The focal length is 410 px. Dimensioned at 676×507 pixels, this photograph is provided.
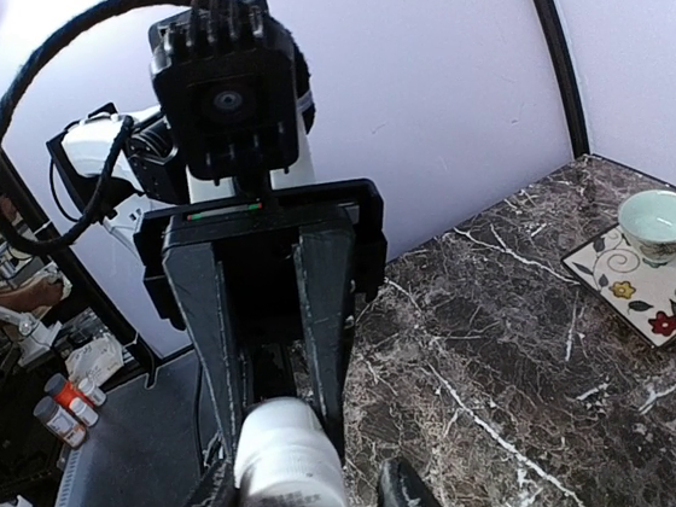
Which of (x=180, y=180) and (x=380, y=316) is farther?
(x=380, y=316)

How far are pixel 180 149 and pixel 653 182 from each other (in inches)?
30.26

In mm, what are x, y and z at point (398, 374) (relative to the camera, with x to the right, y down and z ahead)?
(80, 156, 516)

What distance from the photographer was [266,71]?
93 mm

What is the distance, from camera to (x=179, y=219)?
0.493 feet

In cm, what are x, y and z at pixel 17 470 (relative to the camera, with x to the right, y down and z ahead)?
(-204.0, 139.1, 183.1)

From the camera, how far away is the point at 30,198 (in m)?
0.573

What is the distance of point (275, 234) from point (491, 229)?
612mm

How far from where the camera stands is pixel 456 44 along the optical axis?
65.8cm

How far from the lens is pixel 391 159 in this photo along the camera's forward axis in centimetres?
71.1

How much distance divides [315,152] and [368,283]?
1.715 feet

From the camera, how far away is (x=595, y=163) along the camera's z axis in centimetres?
69.8

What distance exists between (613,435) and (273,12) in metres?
0.712

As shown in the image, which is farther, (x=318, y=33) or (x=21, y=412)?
(x=21, y=412)

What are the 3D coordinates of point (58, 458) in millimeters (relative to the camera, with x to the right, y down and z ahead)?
(-558, 412, 627)

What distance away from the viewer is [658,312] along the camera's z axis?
0.387 m

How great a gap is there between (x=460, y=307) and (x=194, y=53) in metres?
0.540

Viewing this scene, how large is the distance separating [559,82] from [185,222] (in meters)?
0.848

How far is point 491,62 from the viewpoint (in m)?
0.686

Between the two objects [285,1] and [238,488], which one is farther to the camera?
[285,1]

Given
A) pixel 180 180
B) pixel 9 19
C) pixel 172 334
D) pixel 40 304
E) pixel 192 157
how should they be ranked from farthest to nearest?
pixel 40 304
pixel 172 334
pixel 9 19
pixel 180 180
pixel 192 157

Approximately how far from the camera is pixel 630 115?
23.79 inches

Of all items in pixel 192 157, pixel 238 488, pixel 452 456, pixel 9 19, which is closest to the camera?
pixel 238 488
